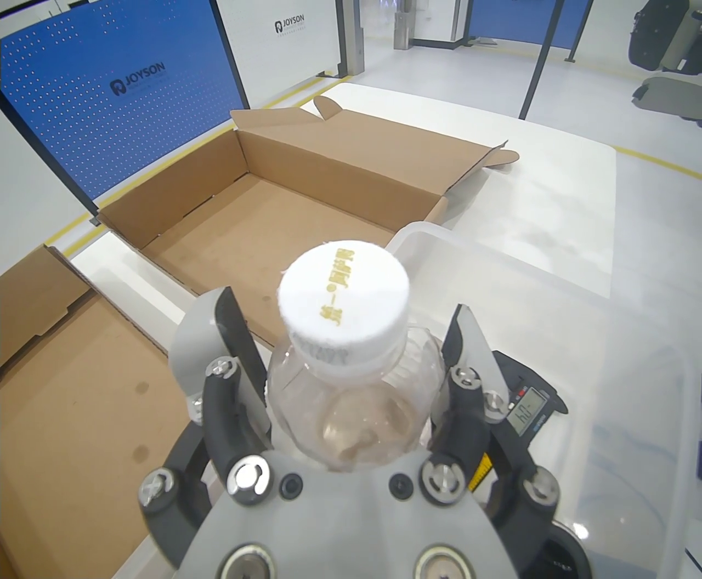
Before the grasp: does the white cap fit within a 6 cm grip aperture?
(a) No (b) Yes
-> b
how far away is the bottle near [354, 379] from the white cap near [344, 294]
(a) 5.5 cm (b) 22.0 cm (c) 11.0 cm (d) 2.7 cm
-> d
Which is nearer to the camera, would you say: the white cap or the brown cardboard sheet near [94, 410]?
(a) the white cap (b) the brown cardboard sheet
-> a
